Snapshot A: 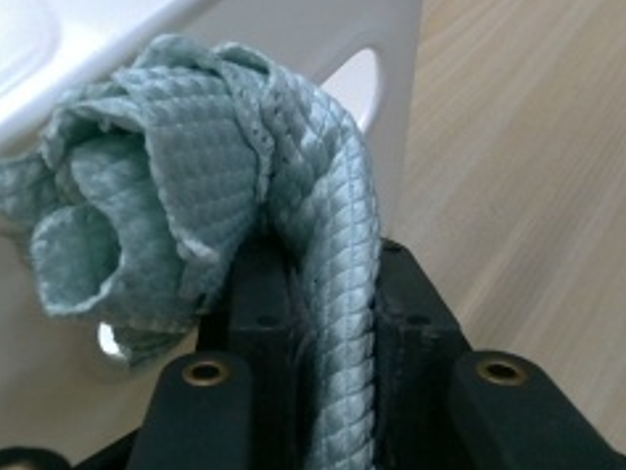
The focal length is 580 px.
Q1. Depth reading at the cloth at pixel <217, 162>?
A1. 8.8 centimetres

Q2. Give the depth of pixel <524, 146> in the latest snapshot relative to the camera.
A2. 25.2 centimetres

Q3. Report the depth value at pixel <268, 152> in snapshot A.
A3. 9.3 centimetres

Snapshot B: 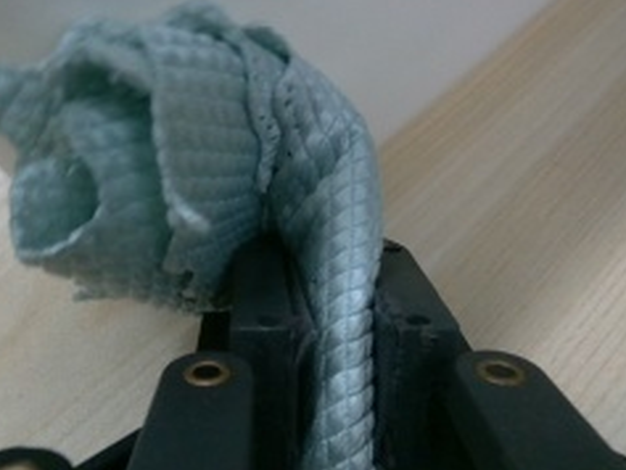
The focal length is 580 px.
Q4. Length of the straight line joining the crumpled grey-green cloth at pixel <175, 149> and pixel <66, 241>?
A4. 2.1 centimetres

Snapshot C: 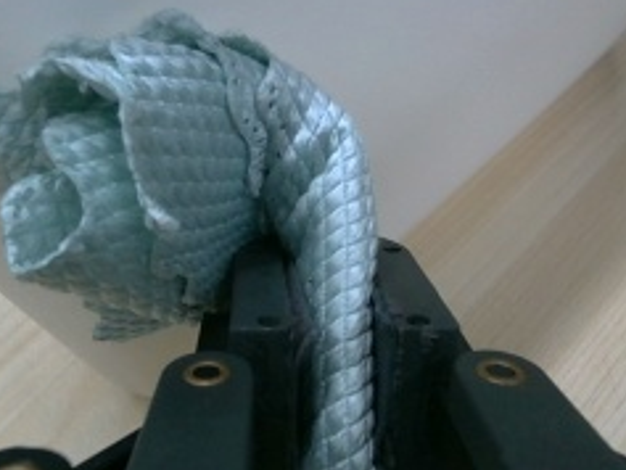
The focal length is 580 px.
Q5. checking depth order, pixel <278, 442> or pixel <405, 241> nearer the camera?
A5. pixel <278, 442>

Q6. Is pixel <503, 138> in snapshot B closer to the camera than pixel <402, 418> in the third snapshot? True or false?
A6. false

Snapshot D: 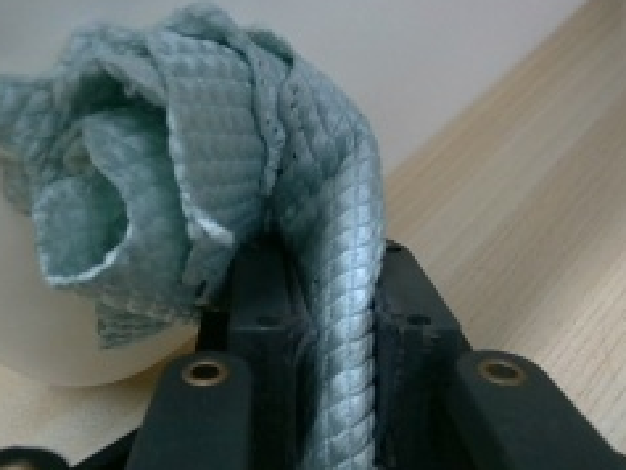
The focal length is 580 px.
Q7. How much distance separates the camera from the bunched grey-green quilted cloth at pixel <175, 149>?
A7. 8.2 centimetres

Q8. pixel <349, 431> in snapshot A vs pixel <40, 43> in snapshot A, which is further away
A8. pixel <40, 43> in snapshot A

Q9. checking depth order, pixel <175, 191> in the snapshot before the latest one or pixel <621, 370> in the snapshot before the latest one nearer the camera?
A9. pixel <175, 191> in the snapshot before the latest one

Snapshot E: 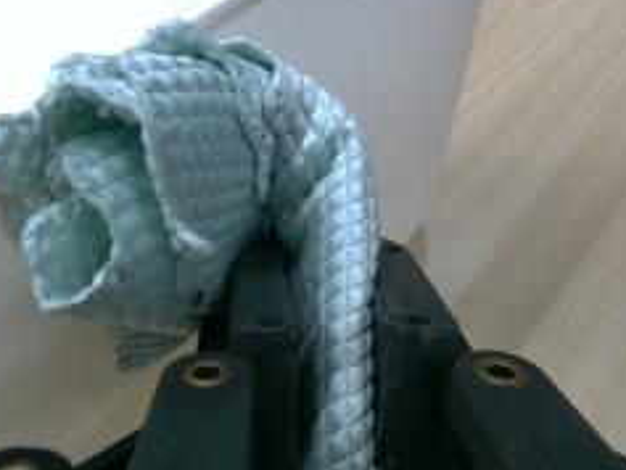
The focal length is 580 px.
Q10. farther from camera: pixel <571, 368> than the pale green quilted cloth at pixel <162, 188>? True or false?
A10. true

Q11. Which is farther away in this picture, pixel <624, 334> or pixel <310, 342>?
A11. pixel <624, 334>

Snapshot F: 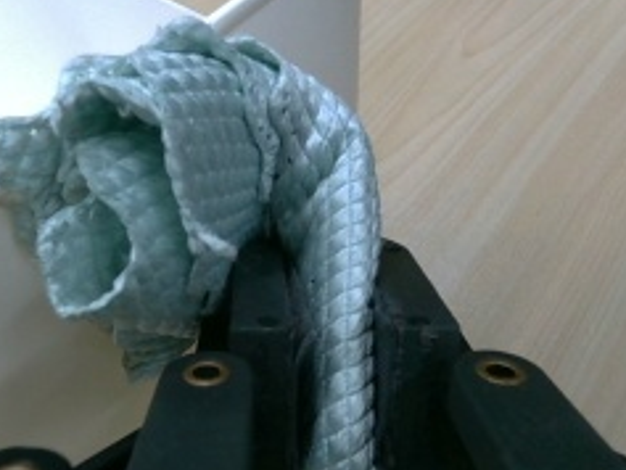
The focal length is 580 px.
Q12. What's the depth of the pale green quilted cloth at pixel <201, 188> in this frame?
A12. 8.6 centimetres

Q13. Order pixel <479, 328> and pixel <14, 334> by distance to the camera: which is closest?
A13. pixel <14, 334>

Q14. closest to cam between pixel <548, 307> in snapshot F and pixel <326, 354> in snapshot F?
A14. pixel <326, 354> in snapshot F

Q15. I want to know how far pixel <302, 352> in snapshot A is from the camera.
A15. 8.1 centimetres

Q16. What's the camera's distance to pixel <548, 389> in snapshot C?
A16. 6.8 centimetres

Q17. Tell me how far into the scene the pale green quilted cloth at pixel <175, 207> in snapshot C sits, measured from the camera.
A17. 8.4 centimetres

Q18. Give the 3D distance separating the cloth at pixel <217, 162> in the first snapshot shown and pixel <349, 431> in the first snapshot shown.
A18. 4.4 centimetres

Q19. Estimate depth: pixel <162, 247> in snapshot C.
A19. 8.5 centimetres

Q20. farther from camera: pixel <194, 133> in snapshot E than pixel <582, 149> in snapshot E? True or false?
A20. false

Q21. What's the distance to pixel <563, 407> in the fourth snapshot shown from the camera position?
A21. 6.4 centimetres

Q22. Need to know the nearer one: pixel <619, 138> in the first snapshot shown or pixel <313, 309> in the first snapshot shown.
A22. pixel <313, 309> in the first snapshot shown

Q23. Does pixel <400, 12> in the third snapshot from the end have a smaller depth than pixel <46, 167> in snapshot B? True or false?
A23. false

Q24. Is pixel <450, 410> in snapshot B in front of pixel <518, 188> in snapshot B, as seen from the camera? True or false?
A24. true

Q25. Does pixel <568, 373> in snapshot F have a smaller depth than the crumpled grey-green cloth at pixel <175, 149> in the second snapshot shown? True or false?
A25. false

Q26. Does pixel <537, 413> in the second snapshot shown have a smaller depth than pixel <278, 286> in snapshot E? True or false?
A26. true

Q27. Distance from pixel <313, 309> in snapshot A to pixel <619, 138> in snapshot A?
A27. 21.4 centimetres

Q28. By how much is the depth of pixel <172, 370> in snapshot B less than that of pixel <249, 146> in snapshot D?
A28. 2.1 centimetres

